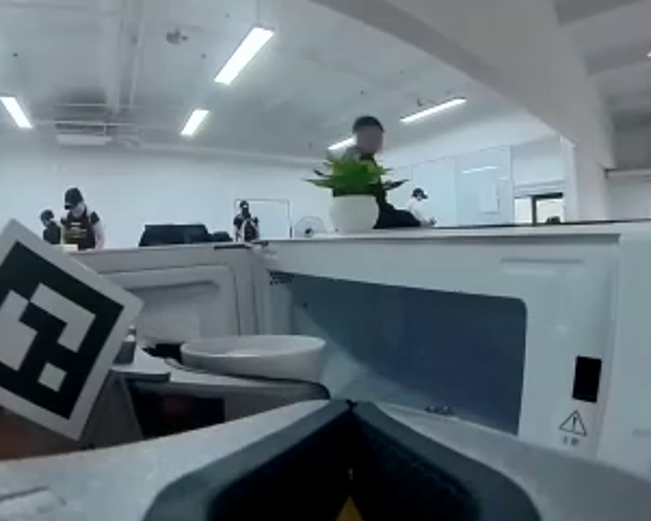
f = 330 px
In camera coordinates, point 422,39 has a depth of 1.6 meters.
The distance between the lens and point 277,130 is 5.5 meters.
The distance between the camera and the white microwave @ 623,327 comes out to 0.1 meters.
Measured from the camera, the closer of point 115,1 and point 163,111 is point 115,1.
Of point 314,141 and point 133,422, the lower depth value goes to point 133,422.
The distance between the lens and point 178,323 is 0.3 meters.
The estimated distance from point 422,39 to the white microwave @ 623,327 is 2.1 meters.
